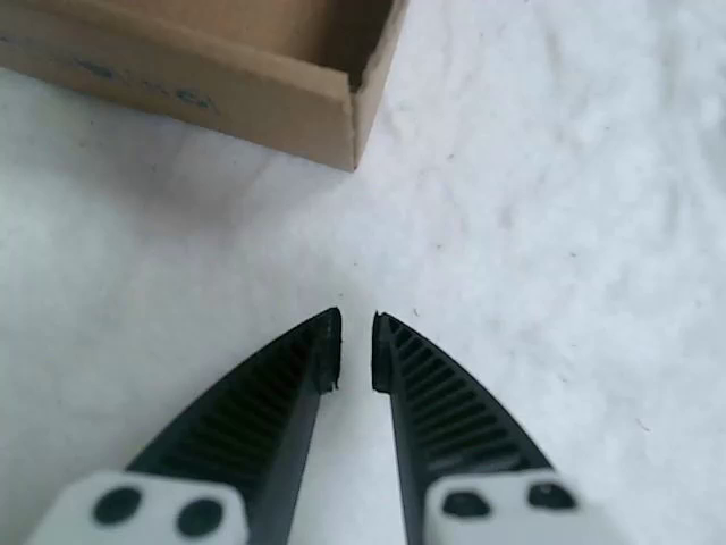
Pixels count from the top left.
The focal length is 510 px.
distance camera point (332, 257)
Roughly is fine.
18 cm
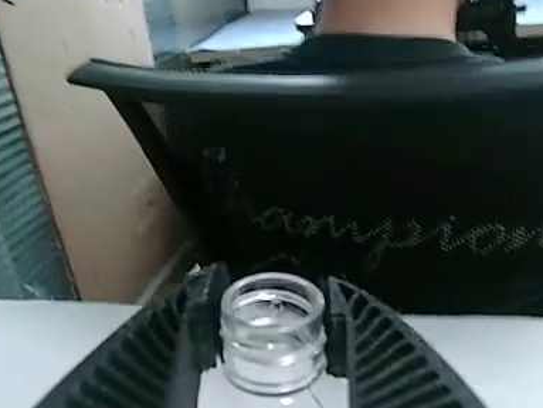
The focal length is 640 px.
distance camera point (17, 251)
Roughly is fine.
117 cm
